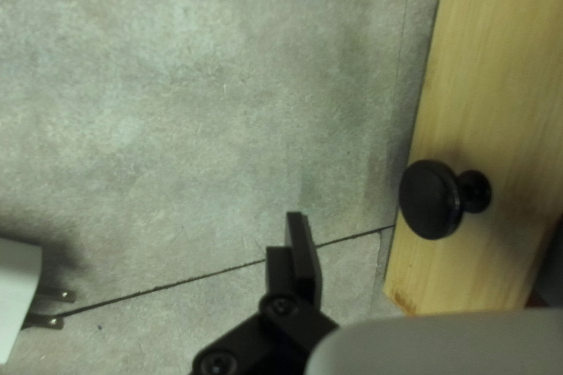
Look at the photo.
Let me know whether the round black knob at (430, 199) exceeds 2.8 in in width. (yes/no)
no

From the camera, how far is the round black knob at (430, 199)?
170 mm

